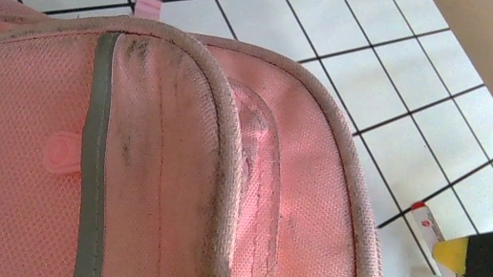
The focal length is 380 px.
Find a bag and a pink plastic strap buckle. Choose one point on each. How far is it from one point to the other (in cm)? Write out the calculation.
Bag: at (69, 191), depth: about 16.1 cm
Pink plastic strap buckle: at (147, 8), depth: about 37.4 cm
Offset across the image: about 17.0 cm
Depth offset = 37.4 - 16.1 = 21.3 cm
Distance = sqrt(offset across the image^2 + depth offset^2) = sqrt(17.0^2 + 21.3^2) = 27.3 cm
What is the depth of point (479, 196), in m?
0.47
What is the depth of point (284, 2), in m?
0.46
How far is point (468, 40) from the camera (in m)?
0.61
